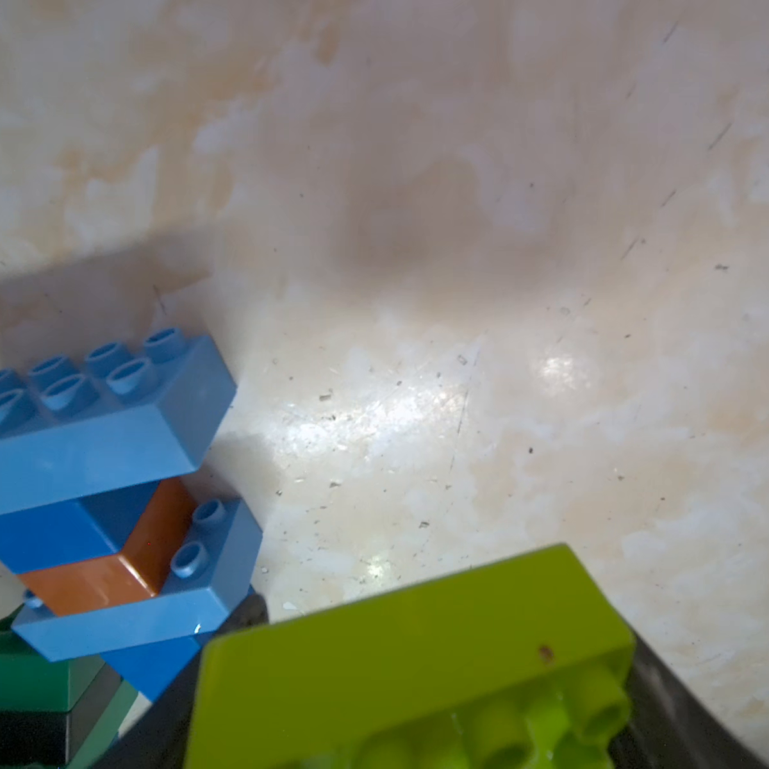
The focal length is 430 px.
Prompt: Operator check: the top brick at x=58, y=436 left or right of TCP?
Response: Left.

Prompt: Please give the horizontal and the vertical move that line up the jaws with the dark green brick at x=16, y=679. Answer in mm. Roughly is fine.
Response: Left: 134mm, down: 62mm.

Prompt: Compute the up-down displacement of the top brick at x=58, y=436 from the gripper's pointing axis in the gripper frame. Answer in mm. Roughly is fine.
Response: Up: 32mm.

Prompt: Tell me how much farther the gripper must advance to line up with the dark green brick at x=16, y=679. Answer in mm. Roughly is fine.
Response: Approximately 21mm.

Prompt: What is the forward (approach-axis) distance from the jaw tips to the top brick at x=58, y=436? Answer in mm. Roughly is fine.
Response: Approximately 17mm.

